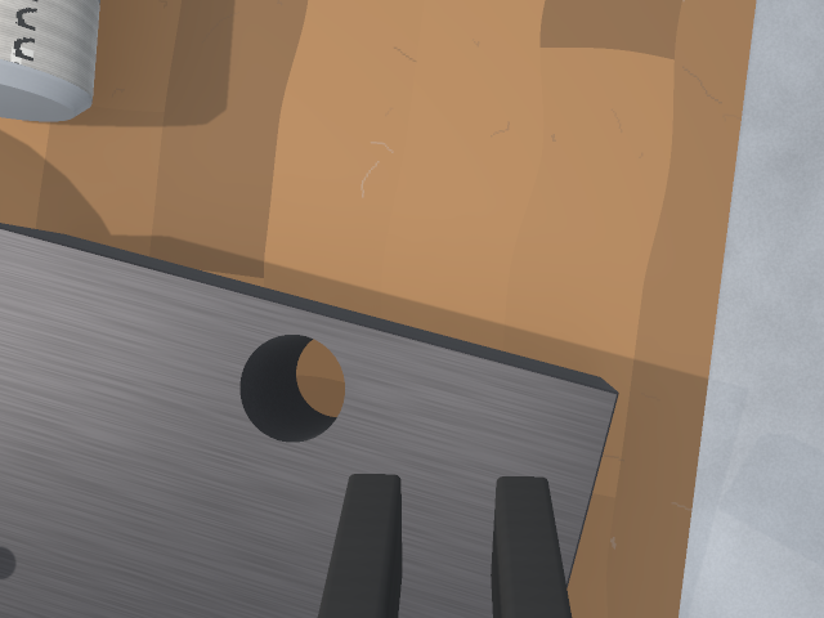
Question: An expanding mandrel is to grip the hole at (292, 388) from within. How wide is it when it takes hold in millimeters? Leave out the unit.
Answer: 26

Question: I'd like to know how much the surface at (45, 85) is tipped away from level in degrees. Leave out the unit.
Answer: 79

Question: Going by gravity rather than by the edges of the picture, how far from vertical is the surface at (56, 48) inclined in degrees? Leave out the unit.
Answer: 13

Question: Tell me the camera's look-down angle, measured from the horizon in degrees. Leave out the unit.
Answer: 81

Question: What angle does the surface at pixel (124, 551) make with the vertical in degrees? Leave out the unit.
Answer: 90

